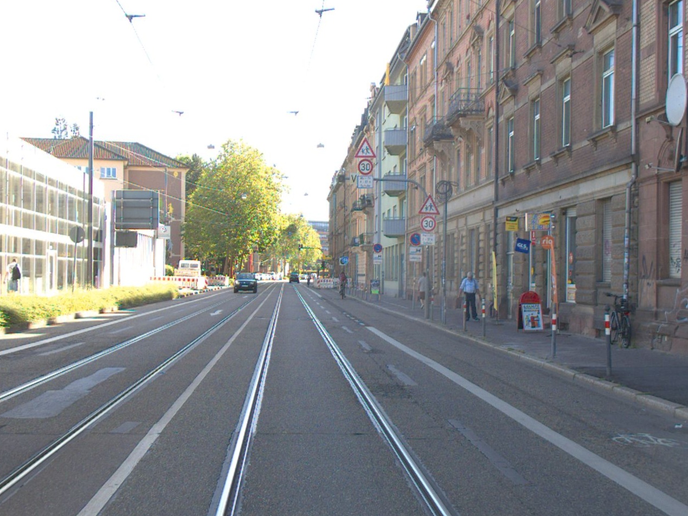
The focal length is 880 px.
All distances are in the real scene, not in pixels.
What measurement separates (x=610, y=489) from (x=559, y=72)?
67.2ft

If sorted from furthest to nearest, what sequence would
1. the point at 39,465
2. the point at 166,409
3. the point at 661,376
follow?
the point at 661,376
the point at 166,409
the point at 39,465

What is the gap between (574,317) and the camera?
23617 mm

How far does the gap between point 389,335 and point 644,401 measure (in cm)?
1199

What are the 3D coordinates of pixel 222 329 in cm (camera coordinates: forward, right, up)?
(2376, -333, -187)

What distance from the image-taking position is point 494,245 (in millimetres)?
33141

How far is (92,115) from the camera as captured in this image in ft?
173

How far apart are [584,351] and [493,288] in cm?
1498

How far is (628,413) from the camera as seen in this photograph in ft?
34.6

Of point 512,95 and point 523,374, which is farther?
point 512,95

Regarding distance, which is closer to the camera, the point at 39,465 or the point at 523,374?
the point at 39,465

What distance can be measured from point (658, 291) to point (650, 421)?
9.06m

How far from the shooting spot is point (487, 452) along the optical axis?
7.73 m

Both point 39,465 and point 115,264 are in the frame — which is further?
point 115,264

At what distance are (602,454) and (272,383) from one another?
565 centimetres

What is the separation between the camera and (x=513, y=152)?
30232mm

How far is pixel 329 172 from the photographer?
3796 cm

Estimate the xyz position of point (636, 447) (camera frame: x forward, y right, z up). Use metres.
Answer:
(8.42, 2.79, -1.73)

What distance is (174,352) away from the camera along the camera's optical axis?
16.7 m

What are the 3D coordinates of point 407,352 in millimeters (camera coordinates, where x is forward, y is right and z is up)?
(17942, 1298, -1851)

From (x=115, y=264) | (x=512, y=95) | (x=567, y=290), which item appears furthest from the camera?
(x=115, y=264)

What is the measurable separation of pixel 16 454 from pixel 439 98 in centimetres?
3998

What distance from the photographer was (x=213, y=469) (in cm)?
692
